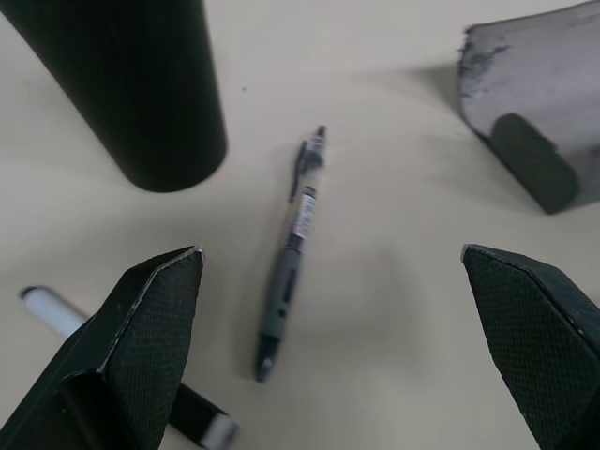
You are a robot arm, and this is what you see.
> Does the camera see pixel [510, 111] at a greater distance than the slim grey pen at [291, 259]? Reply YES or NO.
YES
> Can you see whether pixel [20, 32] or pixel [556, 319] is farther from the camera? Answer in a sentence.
Of pixel [20, 32] and pixel [556, 319], the camera is farther from pixel [20, 32].
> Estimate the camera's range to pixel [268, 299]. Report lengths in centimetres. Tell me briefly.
The range from the camera to pixel [268, 299] is 14.7 cm.
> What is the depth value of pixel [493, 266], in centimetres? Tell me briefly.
Looking through the camera, pixel [493, 266] is about 8.4 cm away.
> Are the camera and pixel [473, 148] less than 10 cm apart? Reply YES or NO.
NO
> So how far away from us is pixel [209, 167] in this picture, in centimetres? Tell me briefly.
By my estimate, pixel [209, 167] is 19.2 cm from the camera.
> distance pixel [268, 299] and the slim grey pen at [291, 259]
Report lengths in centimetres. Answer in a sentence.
A string stretched from pixel [268, 299] to the slim grey pen at [291, 259] would measure 1.9 cm.
